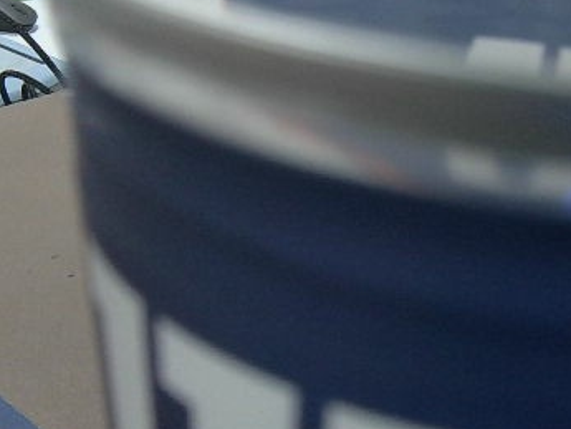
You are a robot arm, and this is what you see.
Q: farther from camera: pixel (x=242, y=267) than pixel (x=47, y=242)?
A: no
Q: Pixel (x=12, y=308) or pixel (x=209, y=426): which one is nearer the camera?
A: pixel (x=209, y=426)
Q: Is pixel (x=399, y=181) less than 300 mm out from the lens?
A: yes
Q: Estimate the distance between the camera and pixel (x=262, y=360). In millimetres, please.
A: 137 mm
